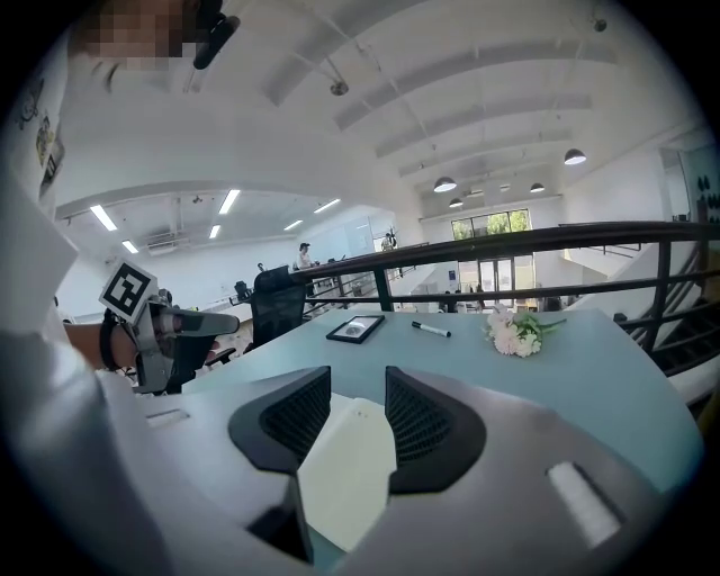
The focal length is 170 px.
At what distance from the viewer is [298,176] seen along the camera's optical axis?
227.7cm

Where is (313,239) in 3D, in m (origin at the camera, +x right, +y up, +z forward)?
(-1.700, 1.702, 6.257)

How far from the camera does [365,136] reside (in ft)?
9.758

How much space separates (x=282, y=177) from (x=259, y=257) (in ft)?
14.931

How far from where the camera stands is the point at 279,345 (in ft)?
2.046

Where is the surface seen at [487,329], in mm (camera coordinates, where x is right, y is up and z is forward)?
(373, -131, 408)

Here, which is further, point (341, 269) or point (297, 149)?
point (297, 149)

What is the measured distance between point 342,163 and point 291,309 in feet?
10.587

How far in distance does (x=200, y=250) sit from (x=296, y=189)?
4.384 metres

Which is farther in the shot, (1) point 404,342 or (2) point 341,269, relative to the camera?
(2) point 341,269

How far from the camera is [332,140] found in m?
2.713

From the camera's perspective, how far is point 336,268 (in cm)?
100.1

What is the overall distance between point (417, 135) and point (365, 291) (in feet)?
12.645

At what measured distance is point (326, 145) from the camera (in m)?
2.633

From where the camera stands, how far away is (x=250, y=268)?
5513 millimetres

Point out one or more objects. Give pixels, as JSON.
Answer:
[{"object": "black railing", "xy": [529, 241]}]

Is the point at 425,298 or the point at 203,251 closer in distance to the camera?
the point at 425,298

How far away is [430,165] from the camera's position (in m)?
3.846
